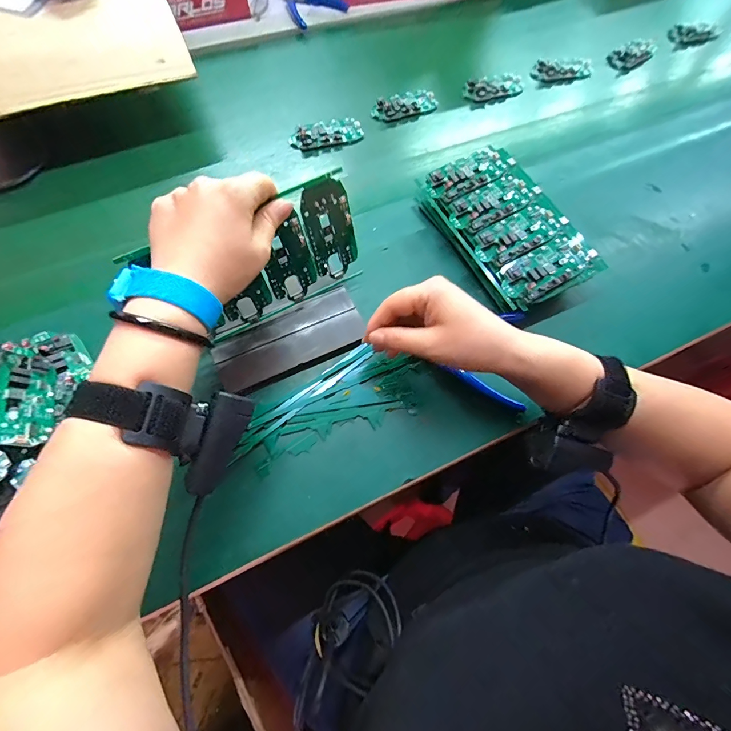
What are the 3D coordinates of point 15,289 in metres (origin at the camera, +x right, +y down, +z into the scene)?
(-0.361, -0.078, 0.380)

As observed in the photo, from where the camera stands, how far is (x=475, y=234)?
0.396 meters

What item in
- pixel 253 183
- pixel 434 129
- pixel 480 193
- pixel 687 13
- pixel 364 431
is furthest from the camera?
pixel 687 13

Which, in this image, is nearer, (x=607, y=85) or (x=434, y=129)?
(x=434, y=129)

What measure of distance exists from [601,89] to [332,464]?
727 millimetres

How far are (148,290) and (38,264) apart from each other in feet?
0.924

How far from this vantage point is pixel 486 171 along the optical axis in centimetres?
42.4

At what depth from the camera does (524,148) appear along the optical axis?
516mm

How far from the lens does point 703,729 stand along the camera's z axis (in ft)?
0.454

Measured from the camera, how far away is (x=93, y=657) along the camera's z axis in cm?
17.1

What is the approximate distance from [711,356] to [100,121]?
1.255m

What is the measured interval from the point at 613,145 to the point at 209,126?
562 mm

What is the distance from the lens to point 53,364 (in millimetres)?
330

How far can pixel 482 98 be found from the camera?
54.0 centimetres

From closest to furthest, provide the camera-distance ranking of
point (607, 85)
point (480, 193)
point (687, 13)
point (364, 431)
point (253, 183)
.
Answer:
point (253, 183) → point (364, 431) → point (480, 193) → point (607, 85) → point (687, 13)

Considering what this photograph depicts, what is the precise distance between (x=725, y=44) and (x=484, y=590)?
96.1cm

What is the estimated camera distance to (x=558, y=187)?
482 mm

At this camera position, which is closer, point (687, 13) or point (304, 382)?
point (304, 382)

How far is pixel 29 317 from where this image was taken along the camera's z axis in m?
0.371

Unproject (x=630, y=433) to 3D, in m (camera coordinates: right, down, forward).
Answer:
(0.208, 0.054, 0.290)

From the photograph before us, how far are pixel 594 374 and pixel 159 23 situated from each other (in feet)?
1.977

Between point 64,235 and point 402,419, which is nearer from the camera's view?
point 402,419

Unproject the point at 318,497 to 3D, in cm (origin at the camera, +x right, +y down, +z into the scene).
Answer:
(-4.1, 11.6, 32.4)
